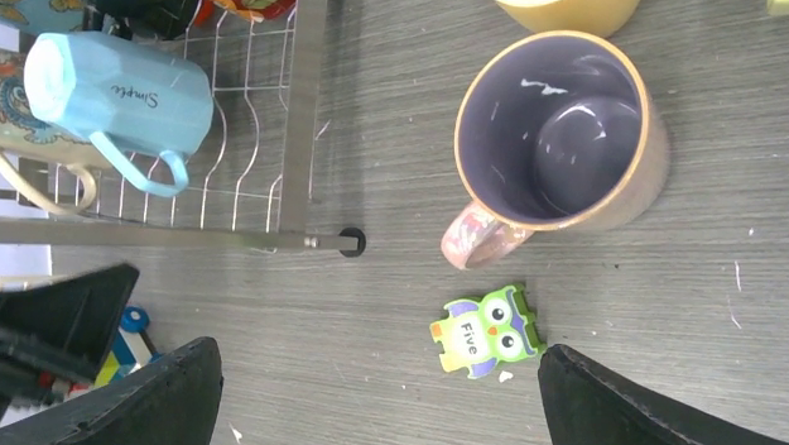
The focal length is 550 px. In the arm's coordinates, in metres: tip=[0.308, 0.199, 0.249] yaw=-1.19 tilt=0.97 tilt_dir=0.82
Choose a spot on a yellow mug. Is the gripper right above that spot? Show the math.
Yellow mug: at (576, 4)
Going straight down, the gripper lands at: (578, 308)
Error right in the picture ≈ 0.020 m
Error up in the picture ≈ 0.149 m
Picture right, in the arm's axes = (cos(yaw), sin(yaw)) = (cos(-1.19), sin(-1.19)) = (0.372, -0.928)
Picture up, in the arm's axes = (-sin(yaw), cos(yaw)) = (0.928, 0.372)
Move = error right × picture right + error up × picture up = 0.020 × (0.372, -0.928) + 0.149 × (0.928, 0.372) = (0.146, 0.037) m
Goal = tip + move = (0.308, 0.199) + (0.146, 0.037) = (0.454, 0.236) m
Length of the move = √(0.146² + 0.037²) = 0.151 m
Lined up (within 0.02 m)? 0.151 ≥ 0.02, so no
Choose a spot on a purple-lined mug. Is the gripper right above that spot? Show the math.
Purple-lined mug: at (562, 135)
Going straight down, the gripper lands at: (578, 308)
Error right in the picture ≈ -0.009 m
Error up in the picture ≈ 0.110 m
Picture right, in the arm's axes = (cos(yaw), sin(yaw)) = (cos(-1.19), sin(-1.19)) = (0.372, -0.928)
Picture up, in the arm's axes = (-sin(yaw), cos(yaw)) = (0.928, 0.372)
Move = error right × picture right + error up × picture up = -0.009 × (0.372, -0.928) + 0.110 × (0.928, 0.372) = (0.099, 0.049) m
Goal = tip + move = (0.308, 0.199) + (0.099, 0.049) = (0.407, 0.248) m
Length of the move = √(0.099² + 0.049²) = 0.110 m
Lined up (within 0.02 m)? 0.110 ≥ 0.02, so no
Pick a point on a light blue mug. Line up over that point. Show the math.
Light blue mug: at (111, 89)
Going straight down, the gripper lands at: (578, 308)
Error right in the picture ≈ -0.278 m
Error up in the picture ≈ 0.149 m
Picture right, in the arm's axes = (cos(yaw), sin(yaw)) = (cos(-1.19), sin(-1.19)) = (0.372, -0.928)
Picture up, in the arm's axes = (-sin(yaw), cos(yaw)) = (0.928, 0.372)
Move = error right × picture right + error up × picture up = -0.278 × (0.372, -0.928) + 0.149 × (0.928, 0.372) = (0.035, 0.313) m
Goal = tip + move = (0.308, 0.199) + (0.035, 0.313) = (0.343, 0.512) m
Length of the move = √(0.035² + 0.313²) = 0.315 m
Lined up before moving (within 0.02 m)? 0.315 ≥ 0.02, so no
